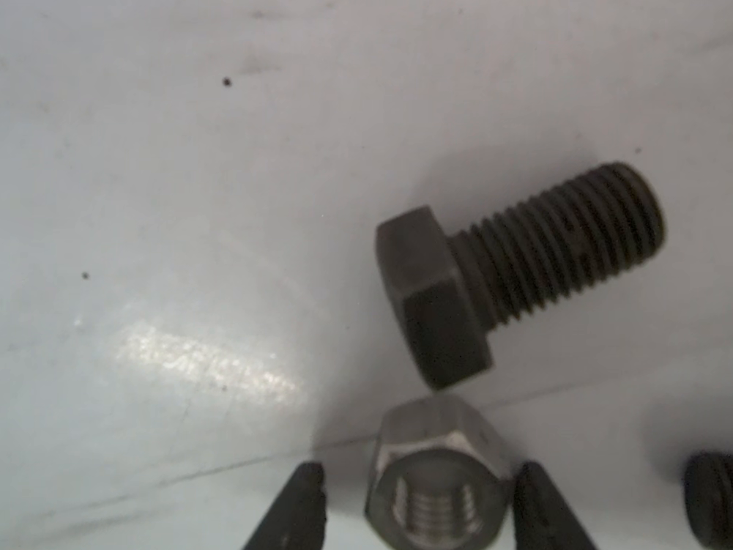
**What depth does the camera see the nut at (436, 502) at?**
About 88 millimeters.

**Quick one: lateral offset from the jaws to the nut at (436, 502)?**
3 millimeters right.

